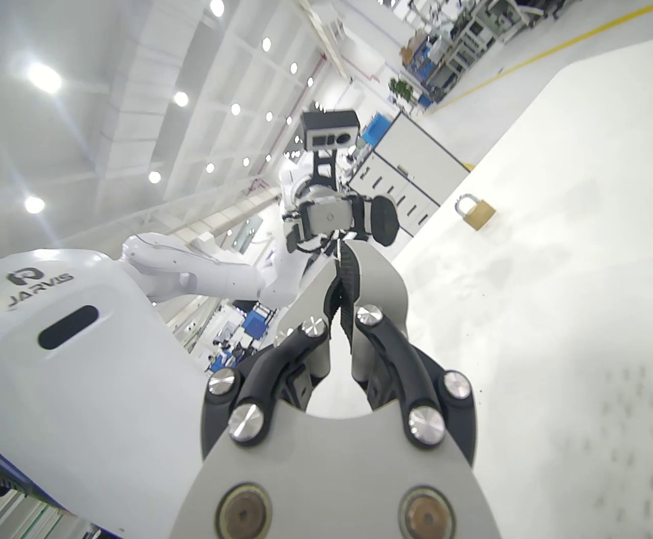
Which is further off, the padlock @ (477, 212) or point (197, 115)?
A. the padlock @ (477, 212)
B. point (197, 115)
B
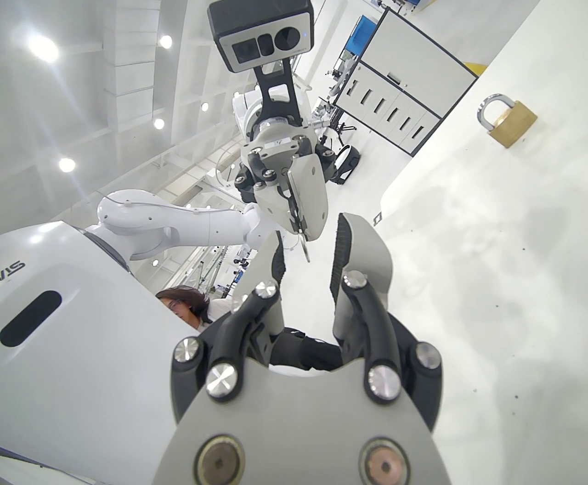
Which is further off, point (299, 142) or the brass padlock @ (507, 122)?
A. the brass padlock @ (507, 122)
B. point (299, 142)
A
